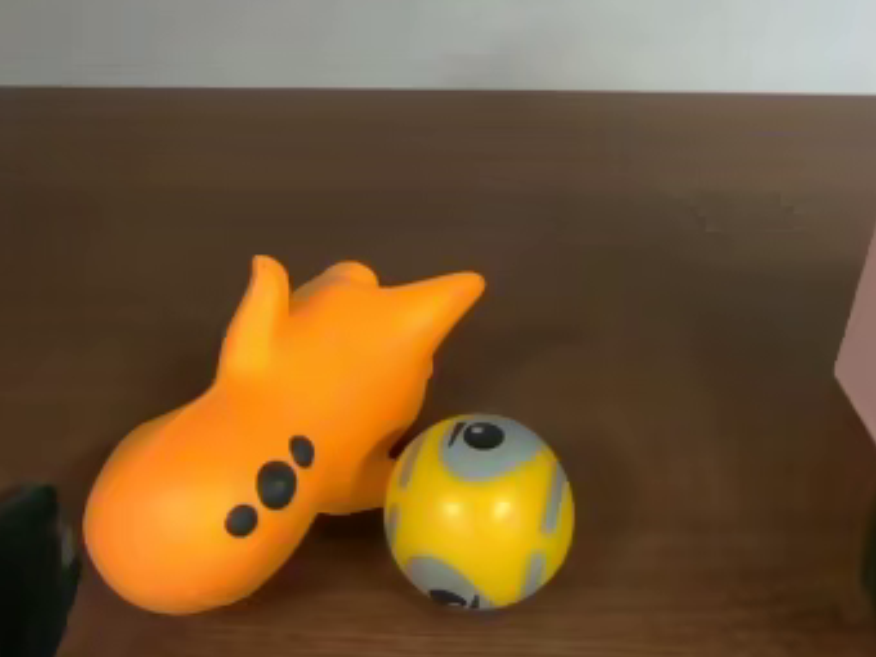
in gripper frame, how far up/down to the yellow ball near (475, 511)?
Down: 0.103 m.
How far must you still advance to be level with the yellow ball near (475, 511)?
0.105 m.
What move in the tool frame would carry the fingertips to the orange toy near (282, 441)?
Left: 0.060 m, down: 0.100 m and forward: 0.130 m.
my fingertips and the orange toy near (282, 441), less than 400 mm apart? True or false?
True.
